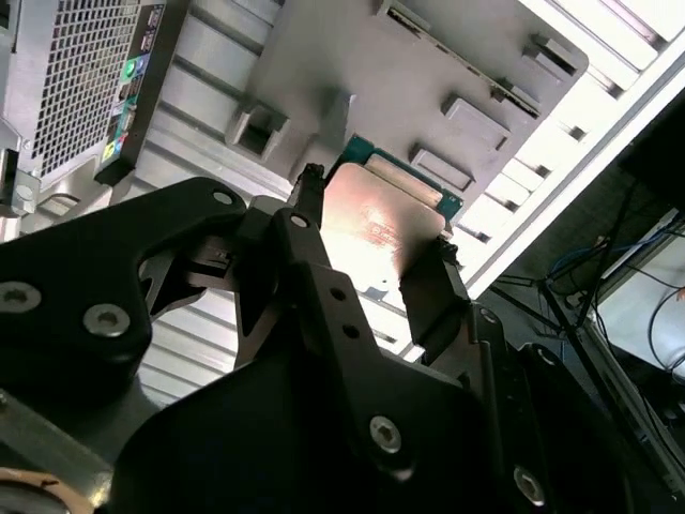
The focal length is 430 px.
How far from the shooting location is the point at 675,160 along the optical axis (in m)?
1.154

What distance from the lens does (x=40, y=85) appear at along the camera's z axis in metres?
0.202

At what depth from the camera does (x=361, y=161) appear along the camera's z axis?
0.471 ft

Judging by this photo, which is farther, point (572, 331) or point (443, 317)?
point (572, 331)

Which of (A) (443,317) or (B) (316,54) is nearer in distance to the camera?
(A) (443,317)

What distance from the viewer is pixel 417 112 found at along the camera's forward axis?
342 millimetres

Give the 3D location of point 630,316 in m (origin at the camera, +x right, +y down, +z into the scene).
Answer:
(0.930, 0.197, 1.346)

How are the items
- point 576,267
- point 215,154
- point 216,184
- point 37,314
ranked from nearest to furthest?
point 37,314 < point 216,184 < point 215,154 < point 576,267

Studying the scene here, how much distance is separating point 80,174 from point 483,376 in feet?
1.046

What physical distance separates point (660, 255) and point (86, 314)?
1507 millimetres

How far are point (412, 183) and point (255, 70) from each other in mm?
237

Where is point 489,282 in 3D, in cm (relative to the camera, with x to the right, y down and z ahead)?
(15.4, 2.8, 43.8)

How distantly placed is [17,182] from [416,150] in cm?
27.4

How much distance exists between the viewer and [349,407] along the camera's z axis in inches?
2.51

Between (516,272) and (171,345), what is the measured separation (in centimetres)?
123.2

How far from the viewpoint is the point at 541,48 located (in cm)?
30.1

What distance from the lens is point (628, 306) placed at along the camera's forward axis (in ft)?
4.351

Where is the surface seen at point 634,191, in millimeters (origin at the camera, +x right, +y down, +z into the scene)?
(870, -189, 1245)

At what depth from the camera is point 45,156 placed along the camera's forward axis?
9.58 inches

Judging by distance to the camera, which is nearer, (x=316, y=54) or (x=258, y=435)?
(x=258, y=435)

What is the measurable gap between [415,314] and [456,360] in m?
0.034

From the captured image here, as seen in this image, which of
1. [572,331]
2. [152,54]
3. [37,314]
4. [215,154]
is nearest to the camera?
[37,314]

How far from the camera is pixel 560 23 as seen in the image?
0.306 m
